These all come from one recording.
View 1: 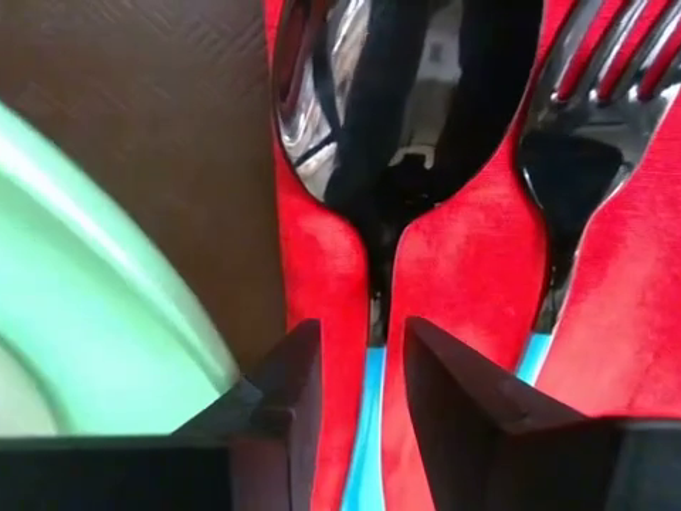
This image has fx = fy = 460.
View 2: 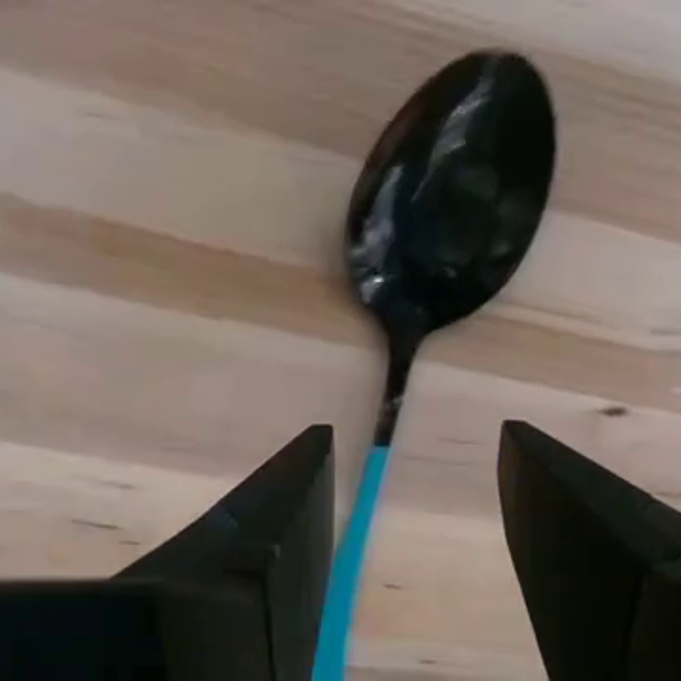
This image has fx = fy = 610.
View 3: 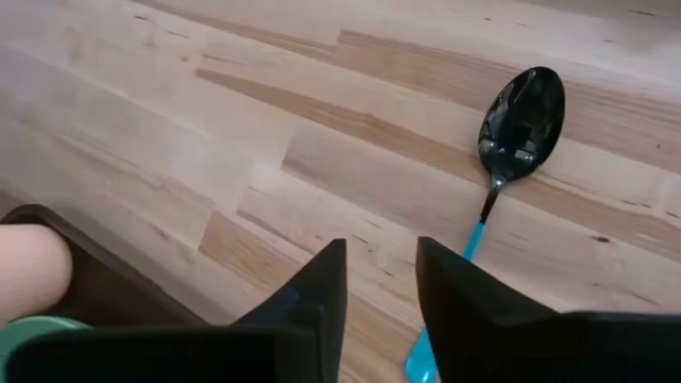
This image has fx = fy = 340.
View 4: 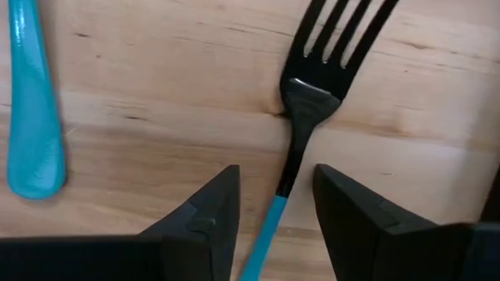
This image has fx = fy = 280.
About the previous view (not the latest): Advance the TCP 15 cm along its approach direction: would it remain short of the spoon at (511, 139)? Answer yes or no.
No
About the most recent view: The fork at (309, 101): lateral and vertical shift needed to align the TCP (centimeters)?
right by 1.2, up by 2.8
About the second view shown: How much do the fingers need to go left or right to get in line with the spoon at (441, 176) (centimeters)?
right by 0.7
